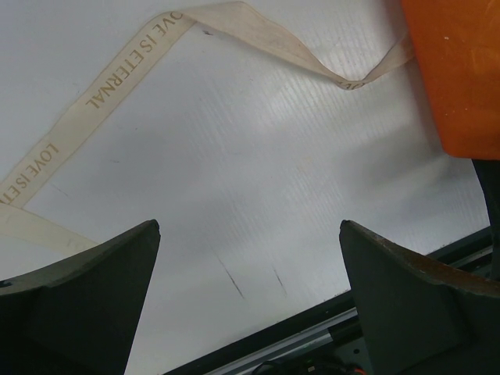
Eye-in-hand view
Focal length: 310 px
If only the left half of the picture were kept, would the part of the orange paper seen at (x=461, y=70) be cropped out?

yes

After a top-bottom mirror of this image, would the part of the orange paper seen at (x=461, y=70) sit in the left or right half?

right

